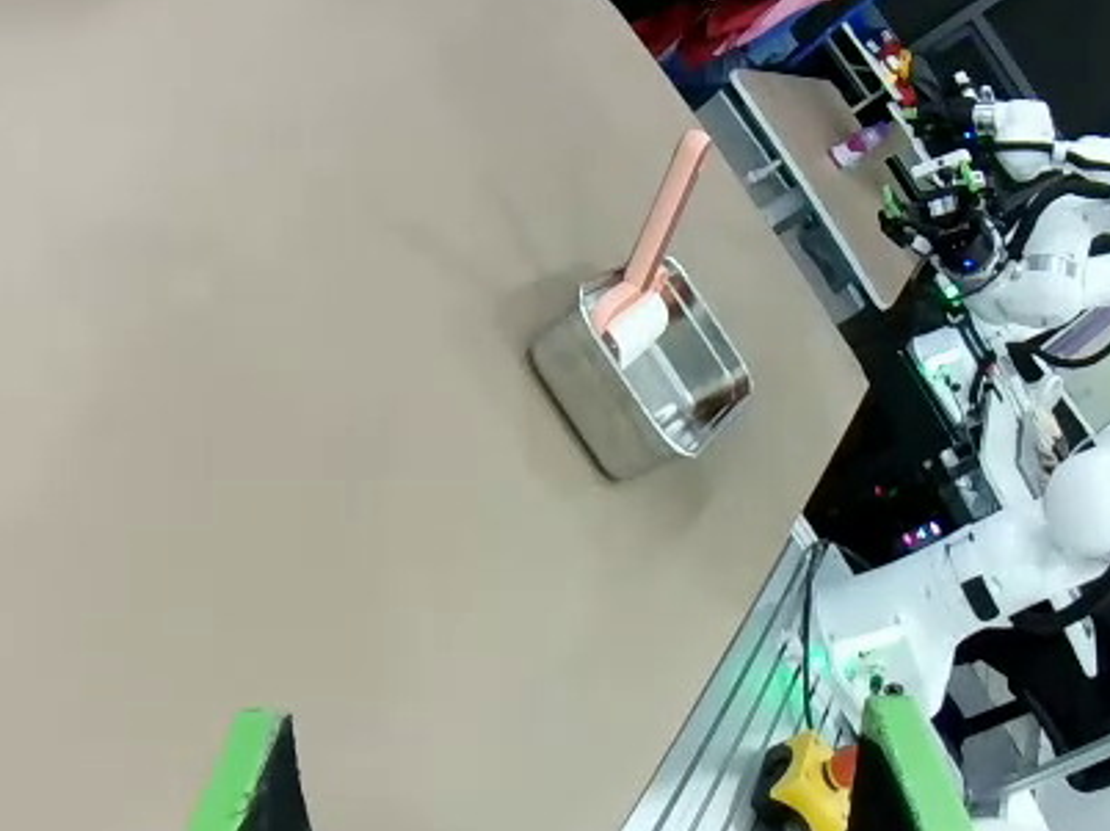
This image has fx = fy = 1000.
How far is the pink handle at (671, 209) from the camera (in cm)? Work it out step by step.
Real span: about 13.3 cm
Edge pixels: (612, 323), (709, 137)
Span in the image = sqrt((709 - 612)^2 + (323 - 137)^2) = 210 px
Depth = focal length * real span / span in the image = 1000 * 13.3 / 210 = 63.3 cm
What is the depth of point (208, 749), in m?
0.338
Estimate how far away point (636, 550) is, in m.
0.612
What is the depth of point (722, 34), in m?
2.087
